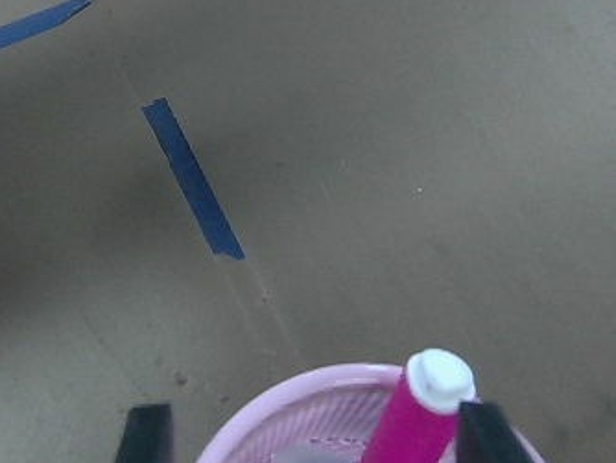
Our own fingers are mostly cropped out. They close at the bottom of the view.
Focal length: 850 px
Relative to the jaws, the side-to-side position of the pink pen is 2 centimetres right.
